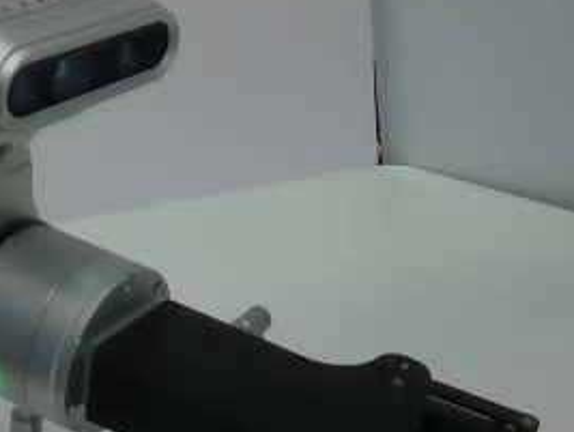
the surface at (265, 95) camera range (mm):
976
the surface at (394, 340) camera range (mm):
641
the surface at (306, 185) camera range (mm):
992
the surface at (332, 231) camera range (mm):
852
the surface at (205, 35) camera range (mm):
942
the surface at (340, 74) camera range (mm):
1001
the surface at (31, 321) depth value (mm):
397
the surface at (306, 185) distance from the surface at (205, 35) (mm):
140
